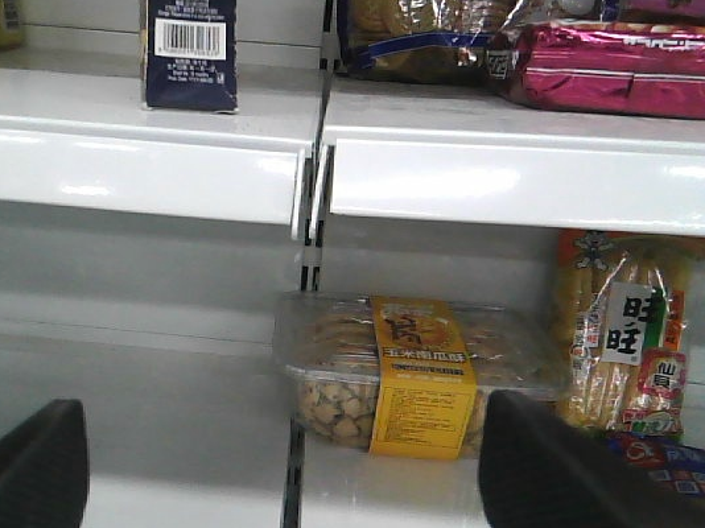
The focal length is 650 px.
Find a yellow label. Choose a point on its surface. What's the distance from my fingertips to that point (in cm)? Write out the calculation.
Where the fingertips would meet: at (285, 442), depth ≈ 12.0 cm
Yellow label: at (411, 379), depth ≈ 49.8 cm
Ahead = object depth - fingertip depth = 49.8 - 12.0 = 37.8 cm
Right of the fingertips ≈ 9.6 cm
Down from the fingertips ≈ 4.6 cm
Distance = √(ahead² + right² + down²) = √(37.8² + 9.6² + 4.6²) = 39.3 cm
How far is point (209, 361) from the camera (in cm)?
67.1
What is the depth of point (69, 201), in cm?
26.1
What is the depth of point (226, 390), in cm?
62.7
